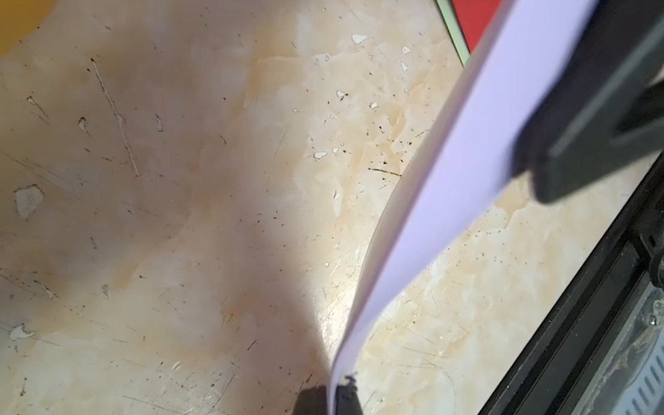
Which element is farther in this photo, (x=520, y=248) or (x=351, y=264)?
(x=520, y=248)

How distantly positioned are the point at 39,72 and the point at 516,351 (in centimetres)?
33.1

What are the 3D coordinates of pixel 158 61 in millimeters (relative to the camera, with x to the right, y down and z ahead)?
(-92, -72, 206)

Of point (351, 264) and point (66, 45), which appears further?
point (351, 264)

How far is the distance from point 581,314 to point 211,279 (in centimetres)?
28.2

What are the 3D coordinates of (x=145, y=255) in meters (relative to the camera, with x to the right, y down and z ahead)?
(-0.094, 0.022, 0.200)

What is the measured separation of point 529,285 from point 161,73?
281 millimetres

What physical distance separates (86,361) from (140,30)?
156 mm

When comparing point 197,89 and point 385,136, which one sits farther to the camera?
point 385,136

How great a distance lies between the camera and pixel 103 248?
0.19m

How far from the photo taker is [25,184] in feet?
0.59

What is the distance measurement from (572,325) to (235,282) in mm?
261

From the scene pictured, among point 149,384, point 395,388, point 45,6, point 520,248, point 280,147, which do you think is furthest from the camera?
point 520,248

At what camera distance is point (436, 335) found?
26.8 cm

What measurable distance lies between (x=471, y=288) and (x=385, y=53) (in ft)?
0.53

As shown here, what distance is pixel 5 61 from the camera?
17.9 centimetres

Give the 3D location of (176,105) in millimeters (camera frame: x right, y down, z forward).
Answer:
(-83, -51, 208)

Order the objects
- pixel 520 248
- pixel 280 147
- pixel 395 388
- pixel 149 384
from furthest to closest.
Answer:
pixel 520 248
pixel 395 388
pixel 280 147
pixel 149 384

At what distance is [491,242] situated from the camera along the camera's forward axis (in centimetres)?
29.1

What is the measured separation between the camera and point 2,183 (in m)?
0.18

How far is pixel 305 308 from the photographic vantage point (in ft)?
0.76

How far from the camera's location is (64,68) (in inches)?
7.41

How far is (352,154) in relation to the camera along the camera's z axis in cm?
24.9
